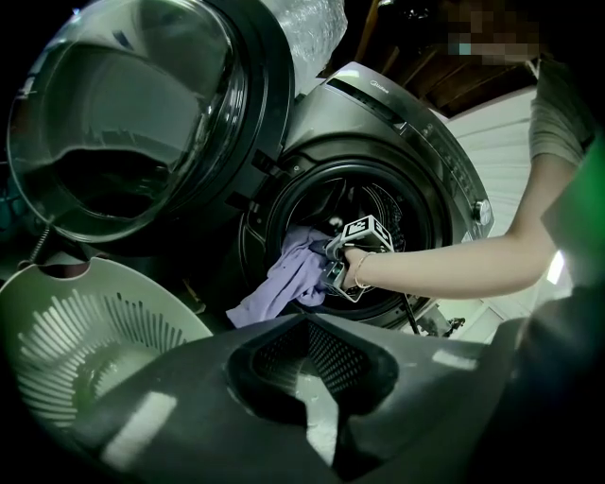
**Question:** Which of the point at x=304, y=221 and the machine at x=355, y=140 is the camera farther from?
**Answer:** The point at x=304, y=221 lies farther out.

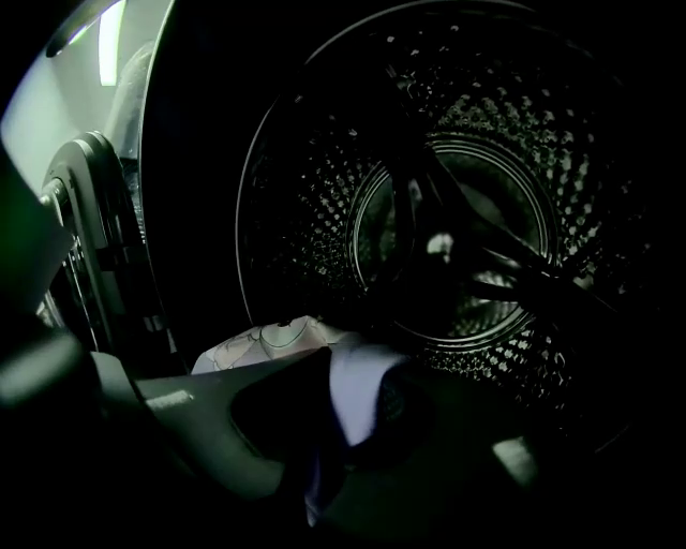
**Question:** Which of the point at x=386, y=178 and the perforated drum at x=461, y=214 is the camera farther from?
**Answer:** The point at x=386, y=178 lies farther out.

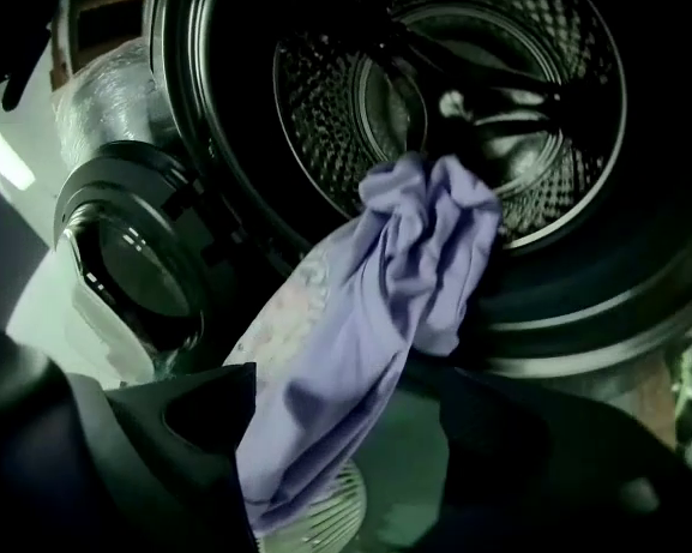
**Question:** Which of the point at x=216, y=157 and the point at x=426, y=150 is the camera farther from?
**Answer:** The point at x=426, y=150 lies farther out.

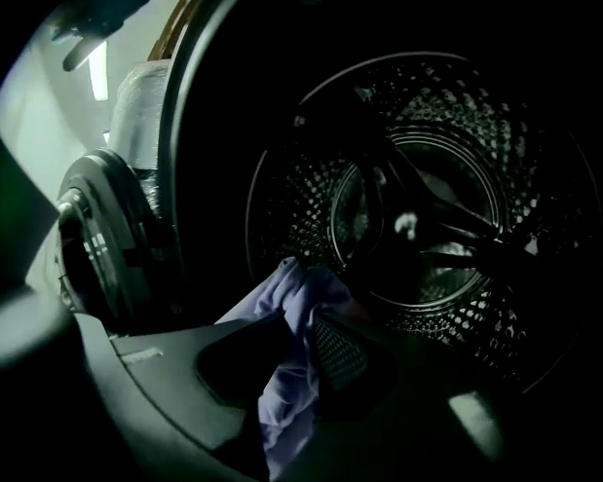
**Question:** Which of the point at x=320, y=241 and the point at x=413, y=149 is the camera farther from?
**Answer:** The point at x=320, y=241 lies farther out.

